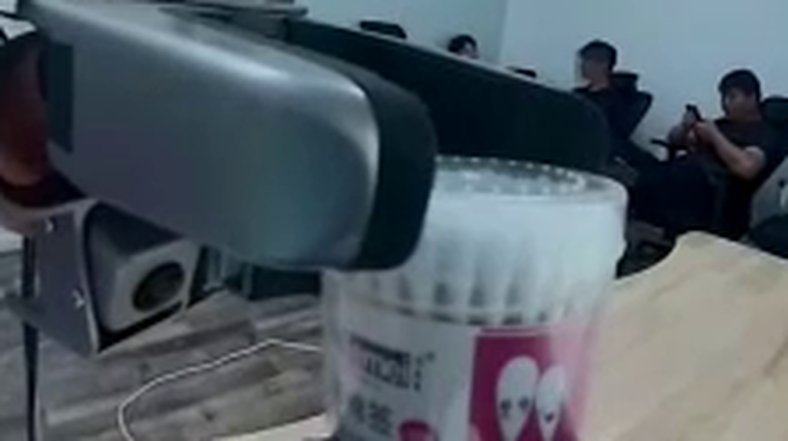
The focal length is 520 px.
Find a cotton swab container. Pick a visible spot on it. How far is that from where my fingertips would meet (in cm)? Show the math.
Where the fingertips would meet: at (425, 438), depth ~ 10.7 cm
Cotton swab container: at (453, 355), depth ~ 7.5 cm
Ahead = object depth - fingertip depth = 7.5 - 10.7 = -3.2 cm
Right of the fingertips ~ 0.6 cm
Down from the fingertips ~ -2.9 cm
Total distance = sqrt(ahead**2 + right**2 + down**2) = sqrt((-3.2)**2 + 0.6**2 + (-2.9)**2) = 4.4 cm
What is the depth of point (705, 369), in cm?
67.4
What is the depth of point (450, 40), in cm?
391.3
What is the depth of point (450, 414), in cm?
7.6
